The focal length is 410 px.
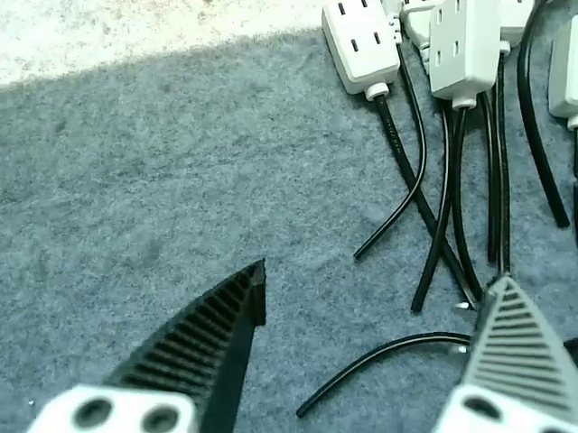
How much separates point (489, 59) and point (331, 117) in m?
0.079

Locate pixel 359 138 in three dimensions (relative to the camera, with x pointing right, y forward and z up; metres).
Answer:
(0.038, 0.217, 0.042)

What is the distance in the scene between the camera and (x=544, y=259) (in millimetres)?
200

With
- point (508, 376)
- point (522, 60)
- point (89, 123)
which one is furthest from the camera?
point (89, 123)

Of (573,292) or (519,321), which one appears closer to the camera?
(519,321)

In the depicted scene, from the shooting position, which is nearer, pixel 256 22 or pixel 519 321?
pixel 519 321

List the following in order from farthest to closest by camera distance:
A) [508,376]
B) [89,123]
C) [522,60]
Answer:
[89,123] → [522,60] → [508,376]

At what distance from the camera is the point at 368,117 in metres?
0.219

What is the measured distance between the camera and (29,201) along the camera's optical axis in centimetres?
22.3

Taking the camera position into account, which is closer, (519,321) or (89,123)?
(519,321)

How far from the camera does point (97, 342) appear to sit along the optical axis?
20.5 cm

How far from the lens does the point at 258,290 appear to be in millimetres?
119

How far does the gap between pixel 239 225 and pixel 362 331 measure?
0.081 metres

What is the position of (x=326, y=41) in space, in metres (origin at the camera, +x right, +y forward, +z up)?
(0.021, 0.230, 0.099)

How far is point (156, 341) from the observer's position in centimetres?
9.4

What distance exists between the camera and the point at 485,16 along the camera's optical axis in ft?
0.626

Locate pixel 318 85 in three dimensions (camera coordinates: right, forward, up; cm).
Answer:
(1.6, 22.5, 7.3)

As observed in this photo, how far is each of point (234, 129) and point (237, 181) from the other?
3.0cm

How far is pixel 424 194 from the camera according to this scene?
20.9 cm

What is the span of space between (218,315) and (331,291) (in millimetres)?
107

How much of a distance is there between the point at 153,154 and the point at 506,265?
0.189 m

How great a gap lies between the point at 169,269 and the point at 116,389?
135mm

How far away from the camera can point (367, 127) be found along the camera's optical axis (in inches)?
8.59
